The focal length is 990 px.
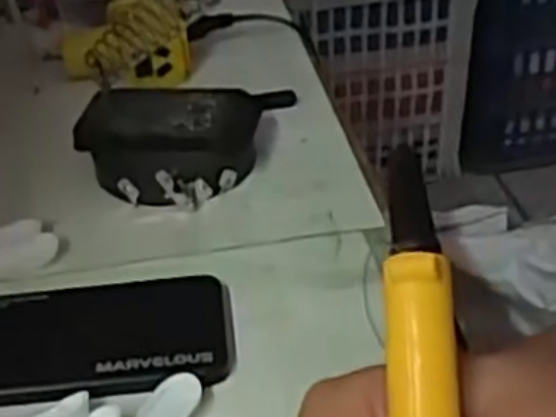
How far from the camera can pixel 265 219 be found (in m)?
0.56

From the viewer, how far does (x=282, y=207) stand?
0.56m

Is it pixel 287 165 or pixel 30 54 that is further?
pixel 30 54

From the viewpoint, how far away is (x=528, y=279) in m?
0.82

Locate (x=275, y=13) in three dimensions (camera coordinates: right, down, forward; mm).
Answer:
(-3, -142, 736)

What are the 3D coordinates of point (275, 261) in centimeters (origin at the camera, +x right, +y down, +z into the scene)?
(-0.2, 2.8, 52.4)

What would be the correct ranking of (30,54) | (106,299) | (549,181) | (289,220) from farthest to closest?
(549,181)
(30,54)
(289,220)
(106,299)

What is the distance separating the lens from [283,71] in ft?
2.21

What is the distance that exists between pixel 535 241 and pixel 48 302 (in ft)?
1.60

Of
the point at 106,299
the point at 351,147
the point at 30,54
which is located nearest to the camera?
the point at 106,299

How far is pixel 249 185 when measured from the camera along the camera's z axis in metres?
0.59

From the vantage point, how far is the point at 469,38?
1604 mm

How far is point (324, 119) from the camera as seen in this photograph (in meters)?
0.64

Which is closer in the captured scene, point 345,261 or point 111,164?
point 345,261

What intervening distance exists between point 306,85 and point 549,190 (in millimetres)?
1206

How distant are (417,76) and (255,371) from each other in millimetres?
1217

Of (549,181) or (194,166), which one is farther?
(549,181)

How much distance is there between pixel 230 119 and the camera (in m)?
0.60

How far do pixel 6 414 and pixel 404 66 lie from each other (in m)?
1.25

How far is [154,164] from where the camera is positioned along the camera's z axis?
22.42 inches

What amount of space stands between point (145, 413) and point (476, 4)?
126.1 cm

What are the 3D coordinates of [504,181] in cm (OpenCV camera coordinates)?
(39.2, -4.6, 175.4)

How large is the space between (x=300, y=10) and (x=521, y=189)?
0.57 m
